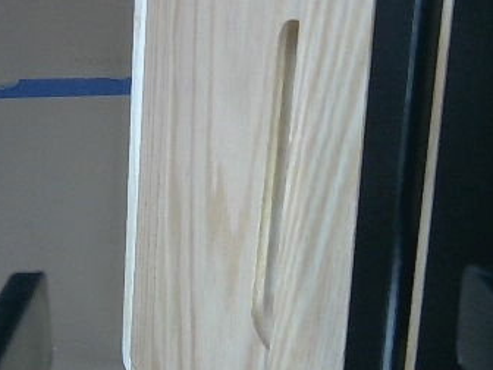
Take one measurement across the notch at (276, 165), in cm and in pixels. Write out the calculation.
True span ≈ 12.1 cm
Endpoints: (260, 336), (291, 22)
Span in pixels = √((291 − 260)² + (336 − 22)²) = 316 px
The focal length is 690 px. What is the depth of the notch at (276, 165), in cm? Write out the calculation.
Distance from the camera = focal length × true span / span in pixels = 690 × 12.1 / 316 = 26.4 cm
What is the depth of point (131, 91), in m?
0.379
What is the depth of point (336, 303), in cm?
22.1
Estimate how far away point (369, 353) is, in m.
0.149
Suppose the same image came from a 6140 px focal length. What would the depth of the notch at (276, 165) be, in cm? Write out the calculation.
Distance from the camera = focal length × true span / span in pixels = 6140 × 12.1 / 316 = 235.1 cm
